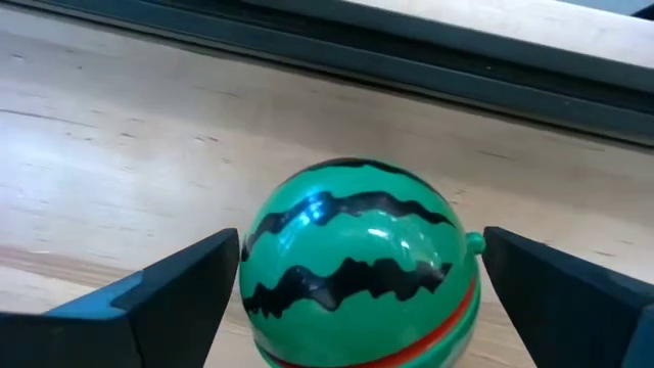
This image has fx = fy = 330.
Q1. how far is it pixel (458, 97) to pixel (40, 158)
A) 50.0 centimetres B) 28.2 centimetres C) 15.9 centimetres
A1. C)

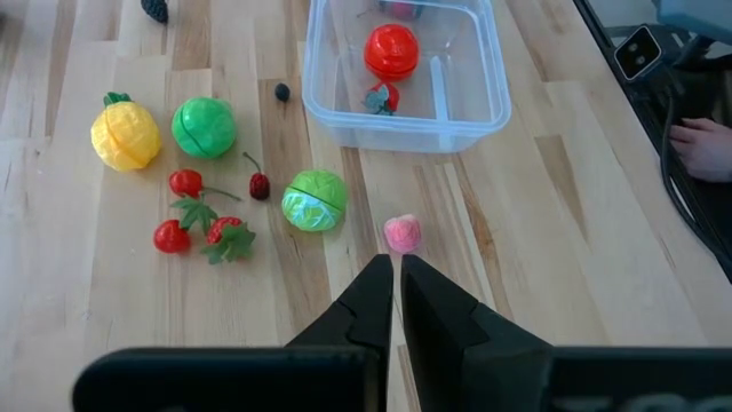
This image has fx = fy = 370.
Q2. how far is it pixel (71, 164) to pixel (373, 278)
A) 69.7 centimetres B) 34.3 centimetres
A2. B)

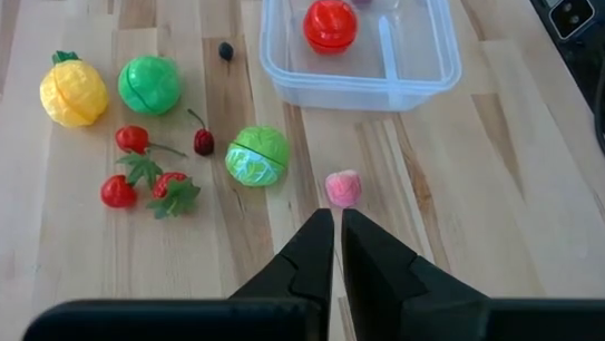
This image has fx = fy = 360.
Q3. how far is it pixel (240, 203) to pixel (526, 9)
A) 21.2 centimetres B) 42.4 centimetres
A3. B)

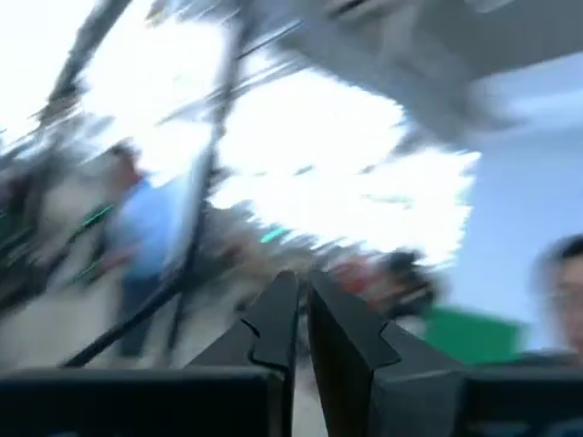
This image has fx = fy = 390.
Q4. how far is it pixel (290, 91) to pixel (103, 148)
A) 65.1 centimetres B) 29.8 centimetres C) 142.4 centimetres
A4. C)

